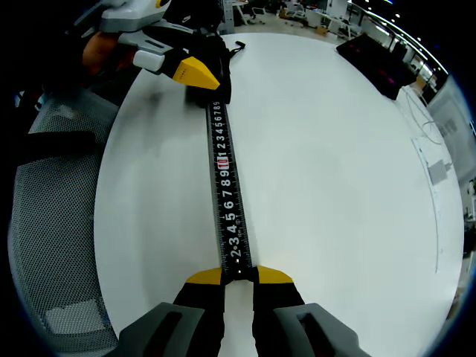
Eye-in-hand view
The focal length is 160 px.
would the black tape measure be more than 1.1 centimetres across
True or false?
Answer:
true
